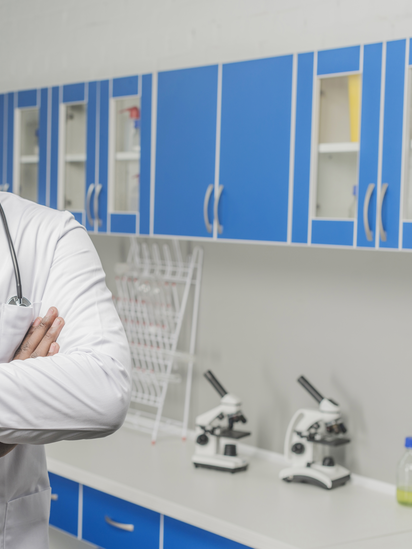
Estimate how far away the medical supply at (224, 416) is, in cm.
351.4
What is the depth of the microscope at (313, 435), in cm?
336.5
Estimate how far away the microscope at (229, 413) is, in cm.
351.4
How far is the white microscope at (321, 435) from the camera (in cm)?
336.5
